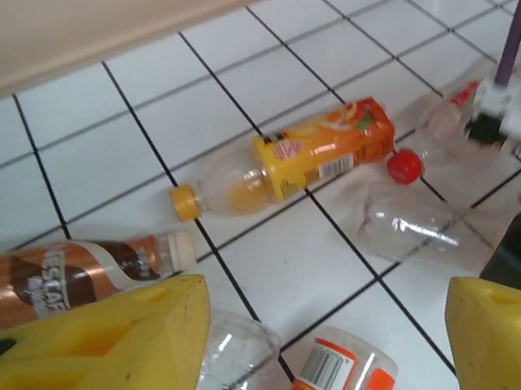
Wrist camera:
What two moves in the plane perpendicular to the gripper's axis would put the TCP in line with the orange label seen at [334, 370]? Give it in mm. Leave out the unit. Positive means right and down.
+6, +161
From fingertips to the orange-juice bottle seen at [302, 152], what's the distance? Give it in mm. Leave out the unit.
265
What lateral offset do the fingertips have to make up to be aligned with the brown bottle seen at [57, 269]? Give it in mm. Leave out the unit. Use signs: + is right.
-187
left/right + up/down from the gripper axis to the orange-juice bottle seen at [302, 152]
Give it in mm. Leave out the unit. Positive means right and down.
-19, +93
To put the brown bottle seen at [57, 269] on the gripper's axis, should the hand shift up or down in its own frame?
down
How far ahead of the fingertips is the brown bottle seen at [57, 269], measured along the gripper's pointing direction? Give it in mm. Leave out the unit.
152
